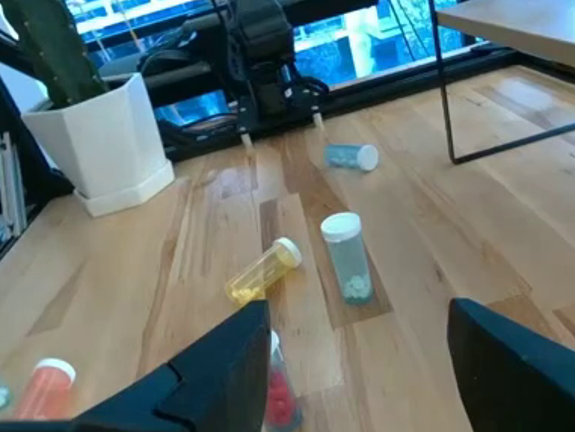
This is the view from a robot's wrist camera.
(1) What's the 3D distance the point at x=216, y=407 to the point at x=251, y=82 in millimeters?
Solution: 670
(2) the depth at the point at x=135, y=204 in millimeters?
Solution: 623
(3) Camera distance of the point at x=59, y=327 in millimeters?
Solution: 424
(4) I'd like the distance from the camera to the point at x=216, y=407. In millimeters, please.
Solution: 67
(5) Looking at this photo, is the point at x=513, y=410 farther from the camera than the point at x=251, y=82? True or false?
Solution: False.
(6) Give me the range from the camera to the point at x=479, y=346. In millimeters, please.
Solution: 86
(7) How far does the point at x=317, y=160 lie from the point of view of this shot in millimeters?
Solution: 585
